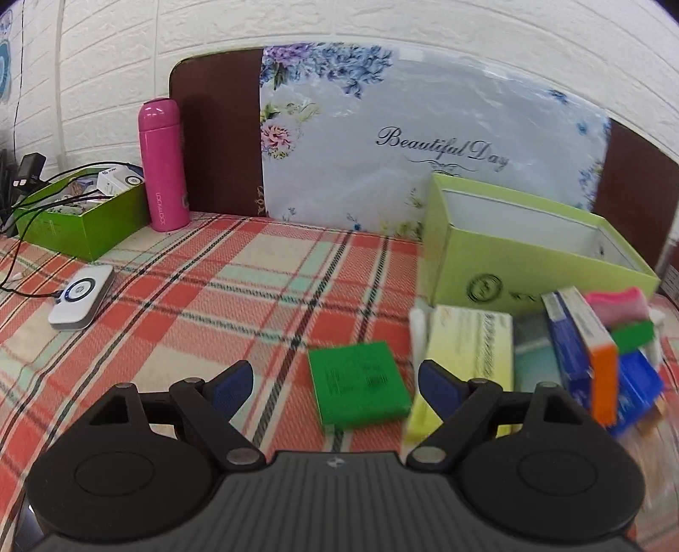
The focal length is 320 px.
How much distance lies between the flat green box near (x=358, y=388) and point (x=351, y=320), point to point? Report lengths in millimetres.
86
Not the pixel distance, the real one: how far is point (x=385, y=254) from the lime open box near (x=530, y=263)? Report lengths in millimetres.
171
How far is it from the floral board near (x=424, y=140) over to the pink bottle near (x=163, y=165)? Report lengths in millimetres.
347
